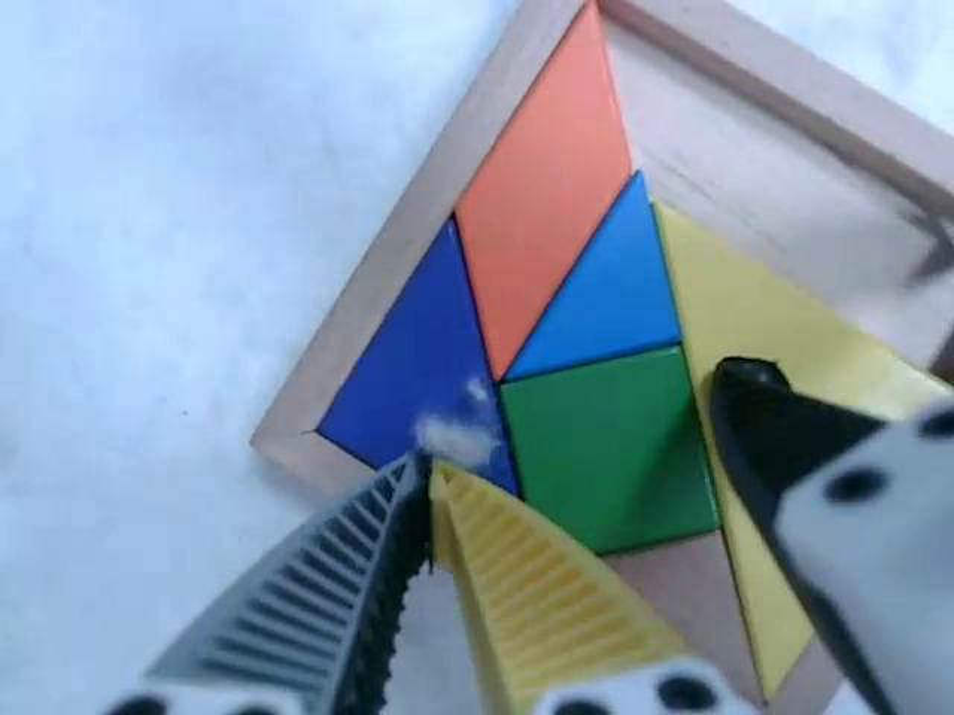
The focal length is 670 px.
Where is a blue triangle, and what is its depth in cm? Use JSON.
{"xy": [410, 365], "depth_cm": 13.8}
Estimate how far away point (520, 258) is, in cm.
13.5
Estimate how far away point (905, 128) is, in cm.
13.5
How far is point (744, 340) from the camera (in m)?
0.14
